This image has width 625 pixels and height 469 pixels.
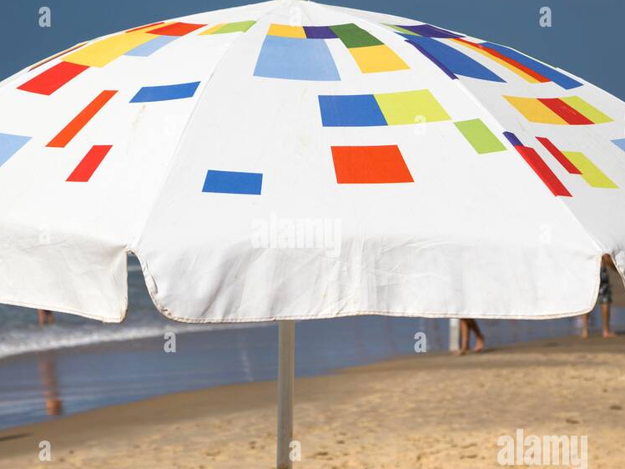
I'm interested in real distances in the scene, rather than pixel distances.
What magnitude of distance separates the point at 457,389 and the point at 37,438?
557cm

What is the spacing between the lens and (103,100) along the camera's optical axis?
285 centimetres

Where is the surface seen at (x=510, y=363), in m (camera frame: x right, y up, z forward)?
(3.12, -2.03, 16.70)

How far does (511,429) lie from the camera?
36.8ft

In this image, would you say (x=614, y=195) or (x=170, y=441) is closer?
(x=614, y=195)

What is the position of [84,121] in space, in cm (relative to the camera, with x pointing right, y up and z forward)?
(-60, 30, 281)

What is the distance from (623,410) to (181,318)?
10738 millimetres

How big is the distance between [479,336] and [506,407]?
5.86 metres

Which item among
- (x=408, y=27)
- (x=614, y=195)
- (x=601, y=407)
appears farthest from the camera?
(x=601, y=407)

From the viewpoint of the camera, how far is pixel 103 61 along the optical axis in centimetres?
305

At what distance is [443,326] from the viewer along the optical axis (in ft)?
80.6

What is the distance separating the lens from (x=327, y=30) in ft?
9.86

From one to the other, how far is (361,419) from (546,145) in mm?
9413

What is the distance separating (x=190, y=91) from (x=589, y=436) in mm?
9021

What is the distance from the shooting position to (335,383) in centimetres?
1509

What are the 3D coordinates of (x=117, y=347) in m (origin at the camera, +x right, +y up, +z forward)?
(-3.86, -2.23, 20.84)

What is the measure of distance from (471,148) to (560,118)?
20.7 inches

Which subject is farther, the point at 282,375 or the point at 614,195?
the point at 282,375

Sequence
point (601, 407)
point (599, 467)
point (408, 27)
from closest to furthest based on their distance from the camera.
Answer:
point (408, 27), point (599, 467), point (601, 407)

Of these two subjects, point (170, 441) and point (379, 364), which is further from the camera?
point (379, 364)

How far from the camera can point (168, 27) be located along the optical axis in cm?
322

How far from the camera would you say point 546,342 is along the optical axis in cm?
1963

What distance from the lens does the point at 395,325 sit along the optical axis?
24.5m
